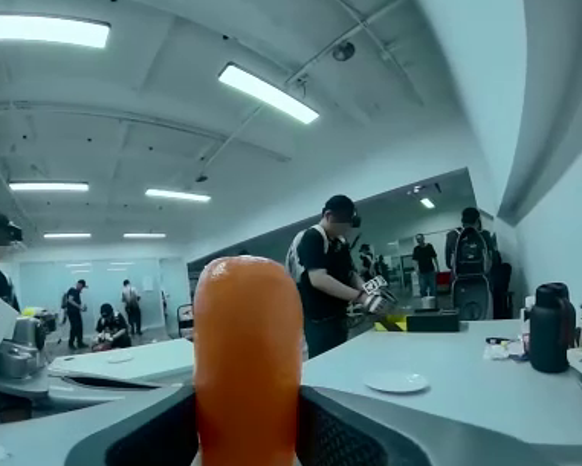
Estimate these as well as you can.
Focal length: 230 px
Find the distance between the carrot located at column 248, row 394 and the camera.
0.075 metres
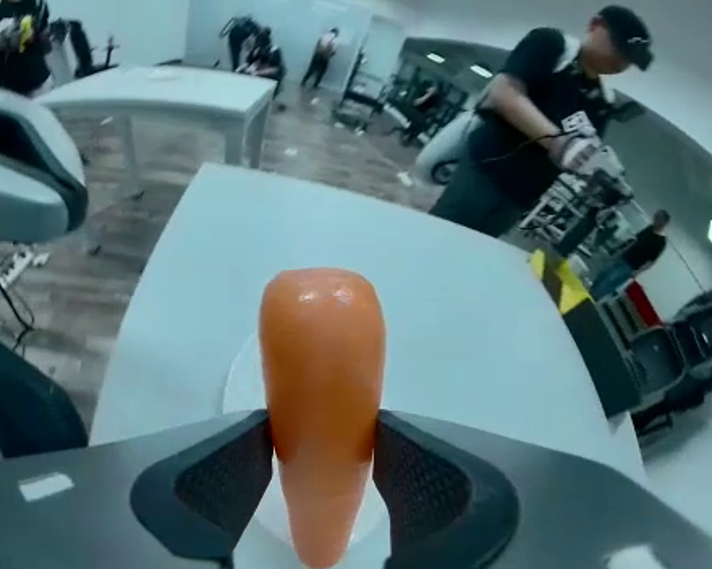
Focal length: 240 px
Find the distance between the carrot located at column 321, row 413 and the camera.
0.080 metres
